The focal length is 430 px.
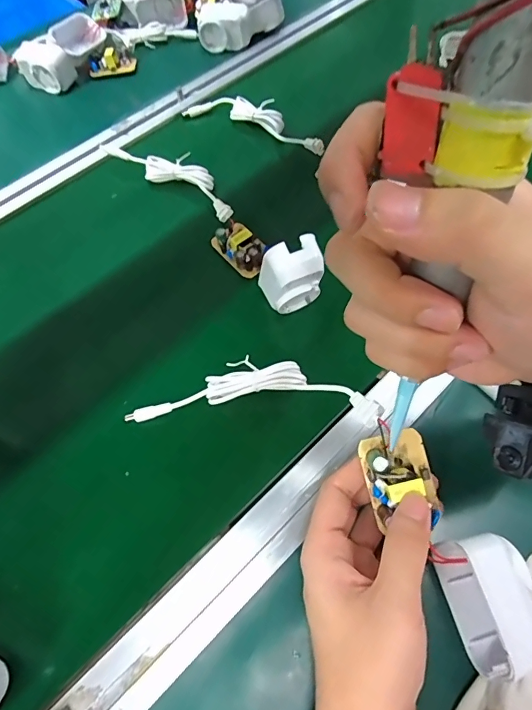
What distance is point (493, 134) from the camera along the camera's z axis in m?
0.115

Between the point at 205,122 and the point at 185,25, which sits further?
the point at 185,25

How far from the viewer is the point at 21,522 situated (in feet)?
1.098

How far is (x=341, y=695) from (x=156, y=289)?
1.445 ft

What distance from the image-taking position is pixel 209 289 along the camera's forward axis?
53.0 centimetres

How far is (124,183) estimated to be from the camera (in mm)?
482

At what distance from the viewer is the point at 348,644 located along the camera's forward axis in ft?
0.687

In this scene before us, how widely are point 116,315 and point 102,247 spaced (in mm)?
81

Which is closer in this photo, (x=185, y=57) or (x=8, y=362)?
(x=8, y=362)

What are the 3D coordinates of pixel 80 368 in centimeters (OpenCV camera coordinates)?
(-22.2, 1.6, 51.3)

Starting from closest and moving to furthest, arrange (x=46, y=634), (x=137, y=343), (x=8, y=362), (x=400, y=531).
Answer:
(x=400, y=531)
(x=46, y=634)
(x=8, y=362)
(x=137, y=343)

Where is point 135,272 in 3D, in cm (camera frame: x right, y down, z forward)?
(-15.8, -10.0, 52.0)

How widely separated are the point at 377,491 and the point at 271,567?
9.2cm

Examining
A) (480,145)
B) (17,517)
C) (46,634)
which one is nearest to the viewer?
(480,145)

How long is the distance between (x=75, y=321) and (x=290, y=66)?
1.603 ft

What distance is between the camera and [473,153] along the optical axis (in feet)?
0.394

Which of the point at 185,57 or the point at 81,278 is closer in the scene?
the point at 81,278

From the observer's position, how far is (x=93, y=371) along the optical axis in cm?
51.9

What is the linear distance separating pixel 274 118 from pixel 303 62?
21.9 cm

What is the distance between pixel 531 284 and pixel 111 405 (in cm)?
48.3

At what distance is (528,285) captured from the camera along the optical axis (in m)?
0.124

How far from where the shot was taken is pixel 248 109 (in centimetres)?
50.5

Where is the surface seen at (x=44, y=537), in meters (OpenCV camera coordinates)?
(-0.171, 0.141, 0.332)
